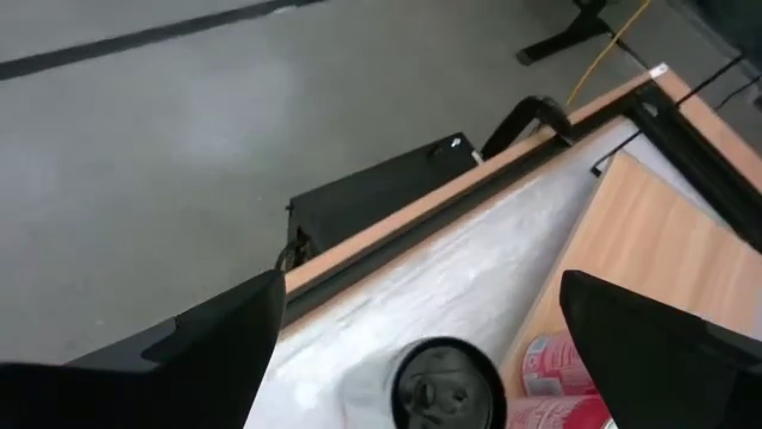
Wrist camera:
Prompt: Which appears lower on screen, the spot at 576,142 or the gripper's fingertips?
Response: the gripper's fingertips

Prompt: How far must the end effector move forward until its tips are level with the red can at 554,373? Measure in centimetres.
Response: 10.4 cm

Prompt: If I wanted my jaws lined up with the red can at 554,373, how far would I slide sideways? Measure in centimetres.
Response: right: 10.0 cm

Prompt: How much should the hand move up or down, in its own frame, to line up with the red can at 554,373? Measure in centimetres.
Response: down: 12.4 cm

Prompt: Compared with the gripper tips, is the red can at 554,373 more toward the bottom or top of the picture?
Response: bottom

